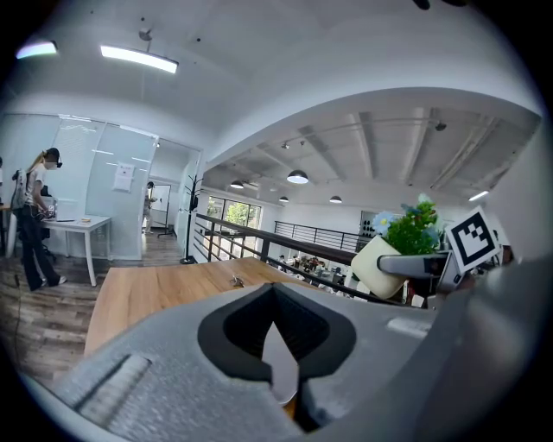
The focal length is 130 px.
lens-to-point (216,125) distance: 2.54 m.
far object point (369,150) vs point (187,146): Point (369,150).
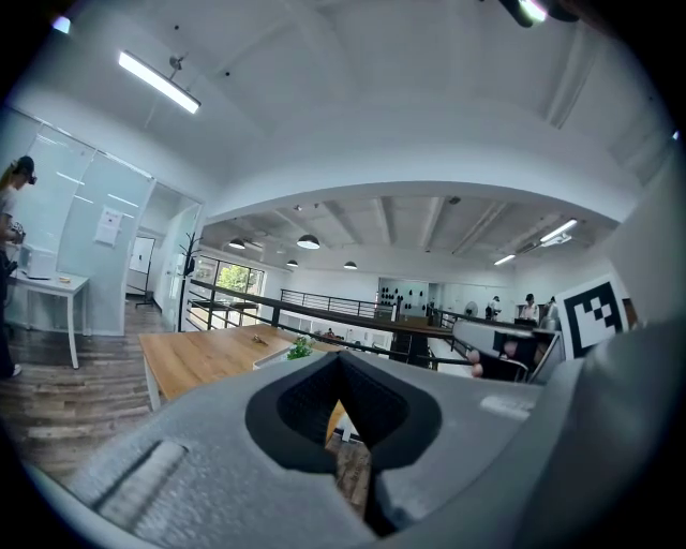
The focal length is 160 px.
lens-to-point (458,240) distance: 5.12 m.
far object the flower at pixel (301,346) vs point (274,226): Point (274,226).
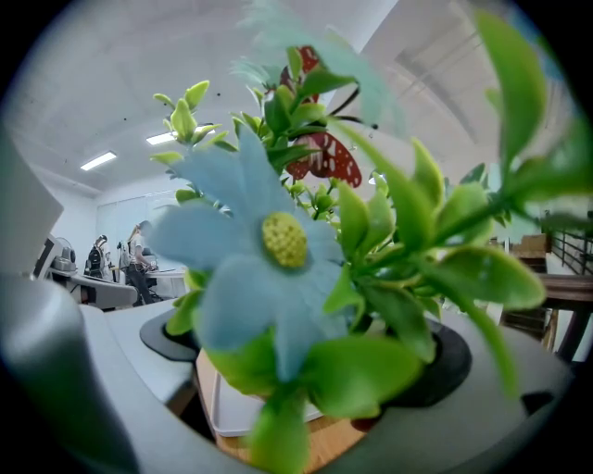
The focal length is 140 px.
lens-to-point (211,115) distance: 2.03 m.
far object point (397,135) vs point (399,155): Point (399,155).
